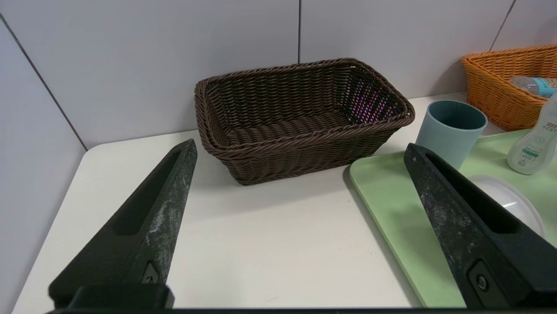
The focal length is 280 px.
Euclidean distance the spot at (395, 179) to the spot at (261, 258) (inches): 9.2
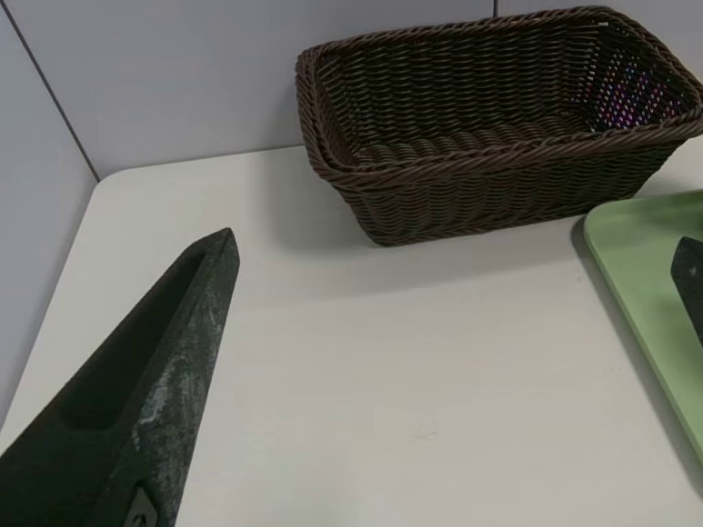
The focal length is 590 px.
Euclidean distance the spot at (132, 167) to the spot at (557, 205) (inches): 16.3
